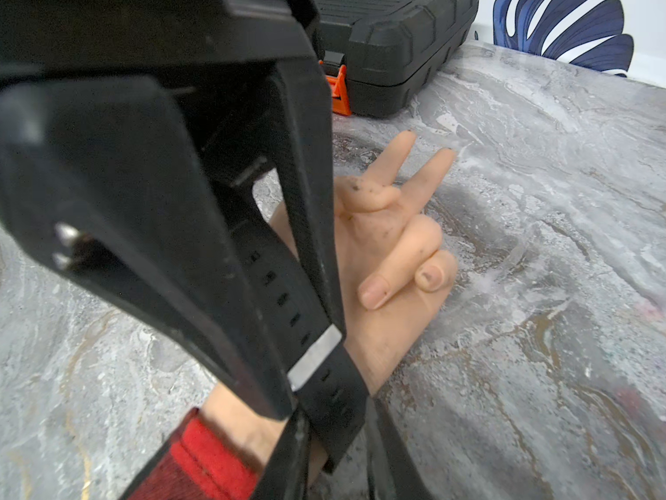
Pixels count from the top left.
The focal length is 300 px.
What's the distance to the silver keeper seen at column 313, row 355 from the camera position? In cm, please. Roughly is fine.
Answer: about 9 centimeters
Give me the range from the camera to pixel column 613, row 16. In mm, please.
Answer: about 352 millimeters
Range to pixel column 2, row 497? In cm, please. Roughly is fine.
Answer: about 13 centimeters
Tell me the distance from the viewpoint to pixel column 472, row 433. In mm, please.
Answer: about 138 millimeters
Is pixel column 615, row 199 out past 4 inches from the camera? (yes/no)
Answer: yes
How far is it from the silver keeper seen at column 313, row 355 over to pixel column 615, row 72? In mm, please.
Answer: about 527 millimeters
